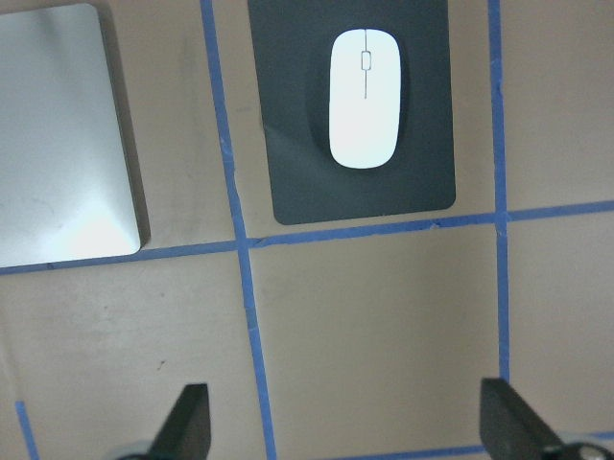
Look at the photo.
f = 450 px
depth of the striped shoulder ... not in frame
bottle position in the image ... not in frame
